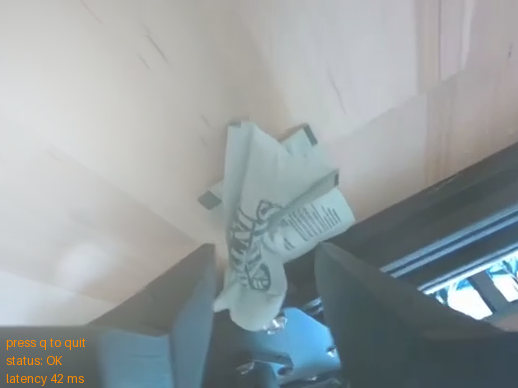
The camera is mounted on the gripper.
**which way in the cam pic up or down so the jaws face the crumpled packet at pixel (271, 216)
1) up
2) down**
1

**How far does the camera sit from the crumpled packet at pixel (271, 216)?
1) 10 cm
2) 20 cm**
1

